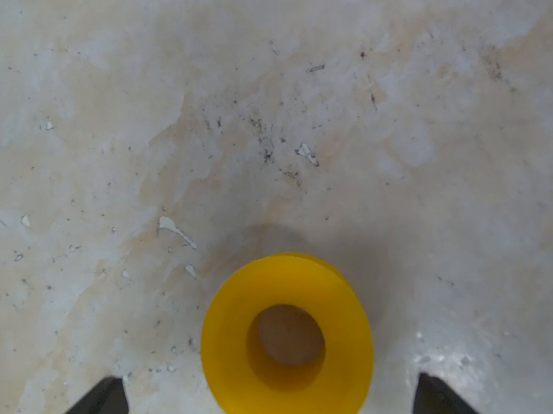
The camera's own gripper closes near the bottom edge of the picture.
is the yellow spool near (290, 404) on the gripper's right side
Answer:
yes
